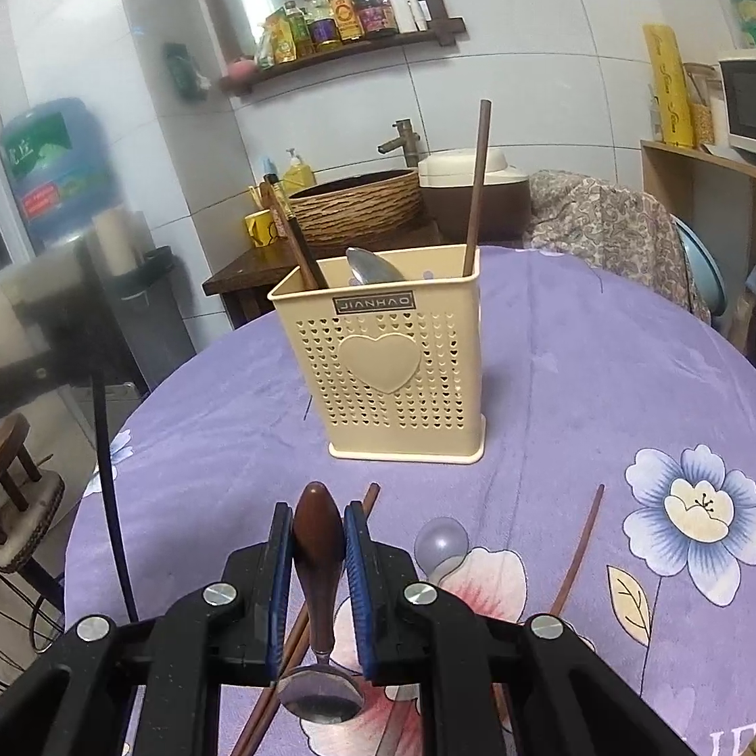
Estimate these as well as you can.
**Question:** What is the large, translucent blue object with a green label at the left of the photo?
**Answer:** It is a large water bottle of the kind used on a water dispenser.

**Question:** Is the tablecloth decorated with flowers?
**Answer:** Yes, it is.

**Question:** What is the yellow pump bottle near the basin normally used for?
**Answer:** It is normally used for dispensing liquid such as soap.

**Question:** Judging by the image, how wide do you think the cream perforated utensil holder at pixel (402, 372) is?
**Answer:** 5.1 inches

